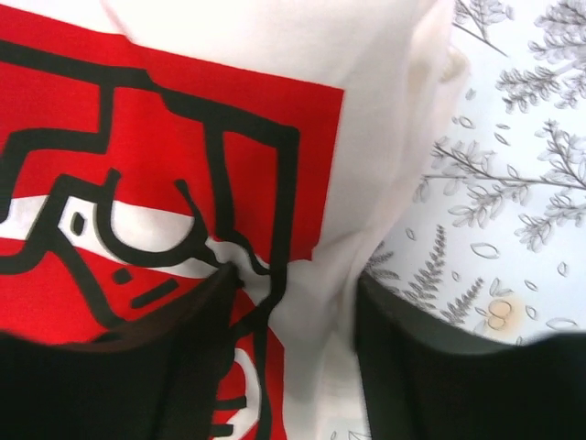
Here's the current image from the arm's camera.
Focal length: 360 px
Q1. How far off is the surface at (453,41) from the surface at (392,317)?
A1. approx. 99 millimeters

Q2. In the actual world, the surface at (417,34) is how far from the surface at (237,126)?
A2. approx. 67 millimeters

Q3. How far is the surface at (197,173) from me, looking through this camera?
A3. approx. 127 millimeters

Q4. Compare the depth of the surface at (286,69) and the surface at (392,317); which is closer to the camera?
A4. the surface at (392,317)

